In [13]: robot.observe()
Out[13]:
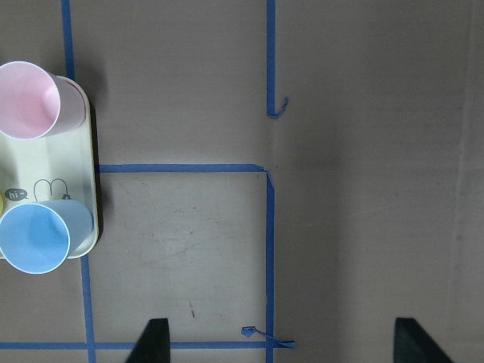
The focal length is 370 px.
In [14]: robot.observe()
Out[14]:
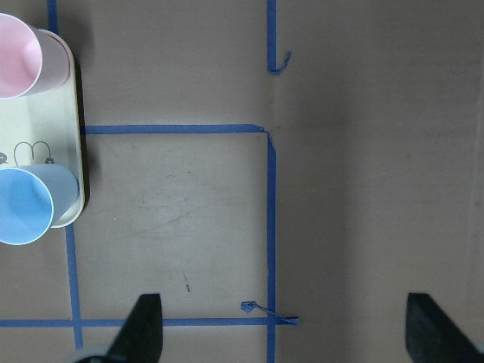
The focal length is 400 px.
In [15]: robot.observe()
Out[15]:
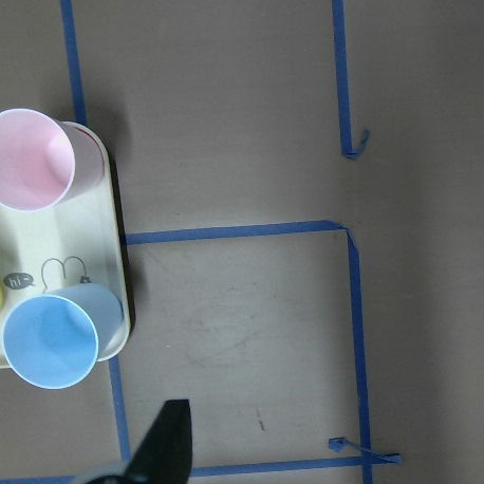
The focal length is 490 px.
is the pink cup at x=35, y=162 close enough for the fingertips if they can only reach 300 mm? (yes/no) No.
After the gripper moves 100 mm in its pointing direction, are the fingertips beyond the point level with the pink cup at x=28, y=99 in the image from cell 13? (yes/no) No.
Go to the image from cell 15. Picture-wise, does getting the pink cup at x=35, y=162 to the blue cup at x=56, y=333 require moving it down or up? down
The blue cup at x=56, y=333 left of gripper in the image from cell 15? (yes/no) Yes.
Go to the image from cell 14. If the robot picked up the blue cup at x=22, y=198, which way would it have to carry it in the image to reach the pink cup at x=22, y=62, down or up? up
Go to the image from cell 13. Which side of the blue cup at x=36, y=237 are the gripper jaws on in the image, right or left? right
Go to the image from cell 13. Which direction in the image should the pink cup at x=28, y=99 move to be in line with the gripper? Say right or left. right
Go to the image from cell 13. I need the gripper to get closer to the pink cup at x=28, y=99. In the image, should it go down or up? up
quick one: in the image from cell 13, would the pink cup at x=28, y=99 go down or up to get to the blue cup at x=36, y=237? down
